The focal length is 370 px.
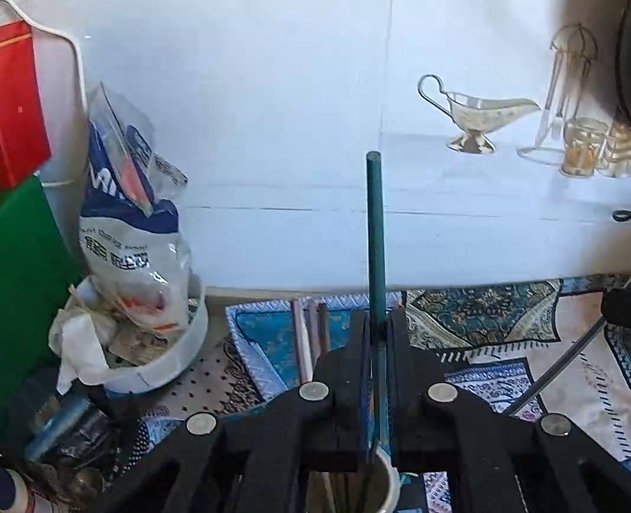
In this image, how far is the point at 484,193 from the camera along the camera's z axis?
0.377 meters

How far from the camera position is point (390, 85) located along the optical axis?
314 mm

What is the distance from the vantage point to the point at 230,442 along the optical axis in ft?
0.241

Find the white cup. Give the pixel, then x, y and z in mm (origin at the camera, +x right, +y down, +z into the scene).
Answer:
[373, 512], at (37, 214, 246)

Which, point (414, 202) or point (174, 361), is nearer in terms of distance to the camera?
point (174, 361)

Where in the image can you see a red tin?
(0, 102)

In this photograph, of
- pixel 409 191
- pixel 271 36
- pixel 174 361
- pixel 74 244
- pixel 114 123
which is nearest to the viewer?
pixel 114 123

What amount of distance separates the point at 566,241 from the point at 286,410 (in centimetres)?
47.7

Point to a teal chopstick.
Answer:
(376, 227)

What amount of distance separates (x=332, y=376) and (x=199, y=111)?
0.333 metres

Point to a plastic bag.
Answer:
(136,239)

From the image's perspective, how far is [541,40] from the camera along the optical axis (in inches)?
10.18

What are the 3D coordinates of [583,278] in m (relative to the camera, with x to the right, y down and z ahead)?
(0.400, 0.041, 0.441)

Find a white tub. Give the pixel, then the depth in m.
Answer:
[166,357], 0.340 m

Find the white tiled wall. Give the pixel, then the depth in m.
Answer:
[272,85], 0.324 m

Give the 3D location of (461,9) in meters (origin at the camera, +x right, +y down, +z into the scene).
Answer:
(0.125, -0.225, 0.256)

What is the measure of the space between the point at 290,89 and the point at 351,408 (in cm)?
31.6

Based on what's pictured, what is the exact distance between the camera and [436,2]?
25.6cm

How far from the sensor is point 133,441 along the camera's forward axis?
315 millimetres

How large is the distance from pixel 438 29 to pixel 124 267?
14.52 inches

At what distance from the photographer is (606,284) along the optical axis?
0.440 meters

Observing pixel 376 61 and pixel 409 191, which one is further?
pixel 409 191

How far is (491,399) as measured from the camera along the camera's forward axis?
1.271ft
